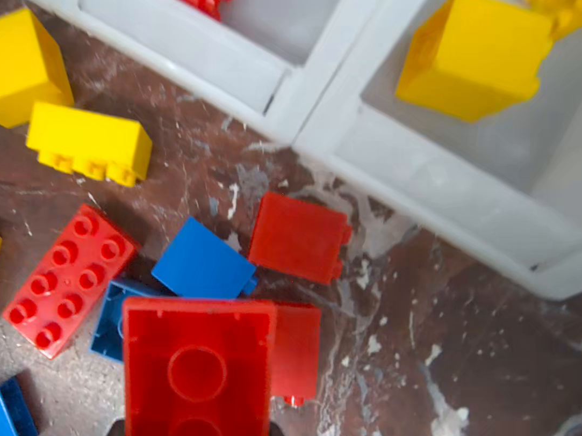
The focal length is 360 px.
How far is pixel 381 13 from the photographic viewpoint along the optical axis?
0.403ft

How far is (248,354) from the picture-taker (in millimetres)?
78

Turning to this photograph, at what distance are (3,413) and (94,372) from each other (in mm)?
44

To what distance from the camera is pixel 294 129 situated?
0.502ft

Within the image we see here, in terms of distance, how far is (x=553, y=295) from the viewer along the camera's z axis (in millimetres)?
177

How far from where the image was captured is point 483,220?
165mm

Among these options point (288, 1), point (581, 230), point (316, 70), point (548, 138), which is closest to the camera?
point (316, 70)

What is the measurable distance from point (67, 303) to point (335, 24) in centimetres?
14.9

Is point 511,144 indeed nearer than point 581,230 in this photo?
No

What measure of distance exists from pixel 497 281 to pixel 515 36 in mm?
102

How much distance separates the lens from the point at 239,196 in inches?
7.26

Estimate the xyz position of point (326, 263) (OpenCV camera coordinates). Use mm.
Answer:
(14, 20, 175)

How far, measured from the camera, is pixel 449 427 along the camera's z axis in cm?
20.0

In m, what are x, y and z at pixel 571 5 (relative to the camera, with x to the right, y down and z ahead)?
(0.114, -0.085, 0.198)

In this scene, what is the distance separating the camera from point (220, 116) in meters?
0.184

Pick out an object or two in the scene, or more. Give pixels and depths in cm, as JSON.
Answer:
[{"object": "upturned blue brick", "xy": [108, 320], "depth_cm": 15.1}, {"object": "red brick", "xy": [198, 379], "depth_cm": 7.5}]

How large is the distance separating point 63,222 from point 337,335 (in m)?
0.149

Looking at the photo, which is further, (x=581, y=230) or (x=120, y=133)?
(x=581, y=230)
